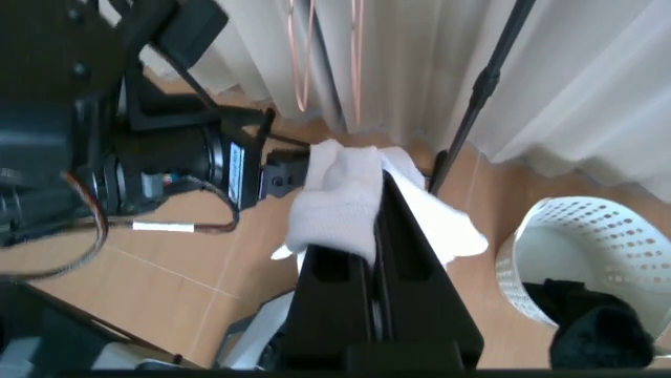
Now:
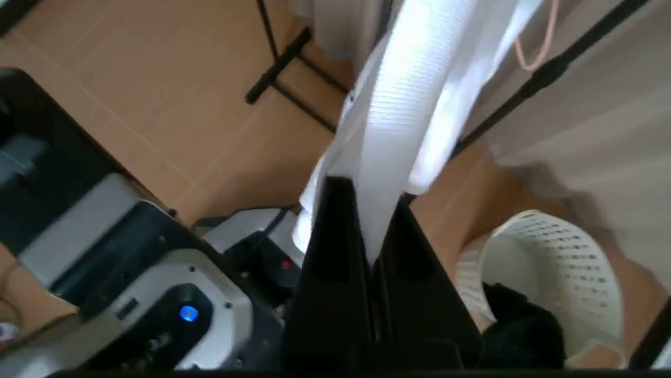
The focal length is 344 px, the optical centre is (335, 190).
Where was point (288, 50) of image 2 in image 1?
[260, 134]
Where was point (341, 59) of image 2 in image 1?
[310, 119]
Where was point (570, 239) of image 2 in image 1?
[598, 211]
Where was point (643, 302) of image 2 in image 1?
out of view
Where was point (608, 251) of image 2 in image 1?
[642, 207]
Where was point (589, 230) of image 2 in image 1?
[613, 192]
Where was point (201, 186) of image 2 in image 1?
[222, 290]
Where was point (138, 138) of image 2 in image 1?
[151, 266]
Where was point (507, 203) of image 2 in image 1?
[521, 194]
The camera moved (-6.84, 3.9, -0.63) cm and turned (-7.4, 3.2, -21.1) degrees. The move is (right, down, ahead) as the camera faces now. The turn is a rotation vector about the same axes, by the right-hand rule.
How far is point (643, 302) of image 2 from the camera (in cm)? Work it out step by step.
In image 1: out of view, so can't triangulate
Depth by eye: about 126.6 cm
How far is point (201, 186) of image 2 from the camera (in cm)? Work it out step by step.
In image 1: (222, 290)
Lens distortion: small
With the camera's turn undone = (222, 290) rotated by (7.4, -3.2, 21.1) degrees = (183, 196)
Disparity in x = 183 - 201 = -18 px
Pixels from centre = 183 - 335 = -152 px
Depth = (focal length * move right - pixels from centre * move ahead) / disparity = (344 * (-6.84) - (-152) * (-0.63)) / (-18) = (-2352.96 - 95.76) / (-18) = -2448.72 / (-18) = 136.0 cm
